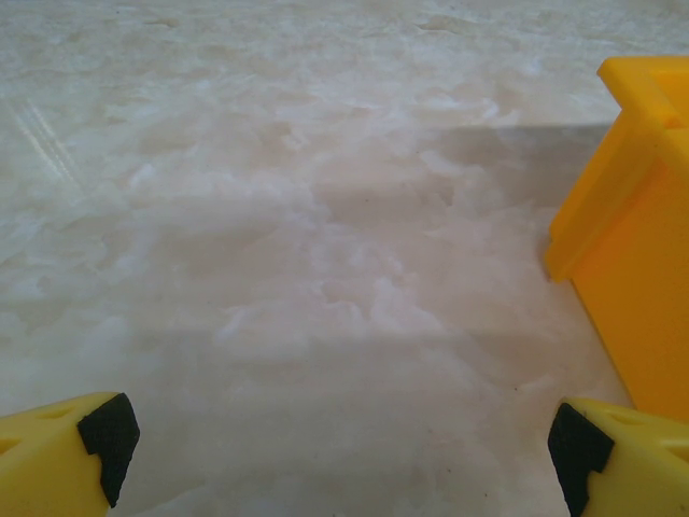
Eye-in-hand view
1. distance from camera to pixel <171, 501>? Reply in plain English.
About 5.2 inches.
2. distance from camera to pixel <404, 33>? Reply in plain English.
About 12.3 inches.
3. distance from camera to pixel <45, 480>? Reply in plain English.
About 2.7 inches.
